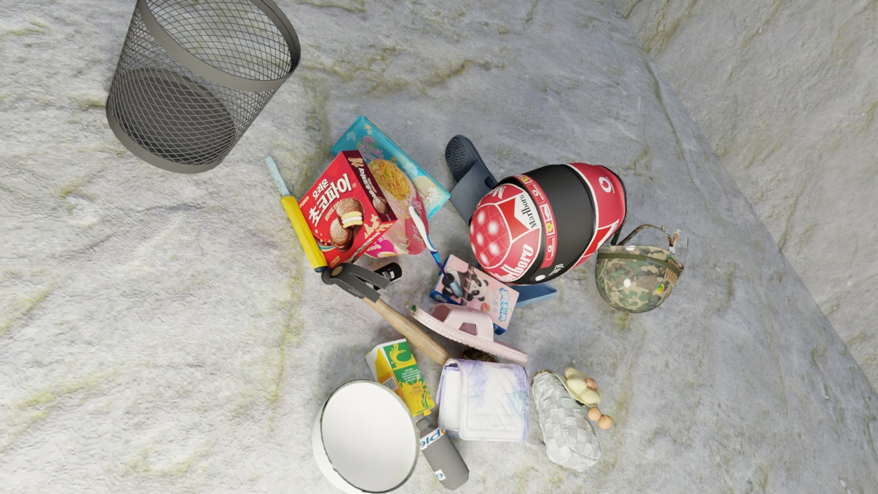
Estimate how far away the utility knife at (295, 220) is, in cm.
103.8
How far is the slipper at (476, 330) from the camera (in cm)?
108.4
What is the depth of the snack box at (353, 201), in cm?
101.0
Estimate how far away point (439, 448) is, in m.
0.919
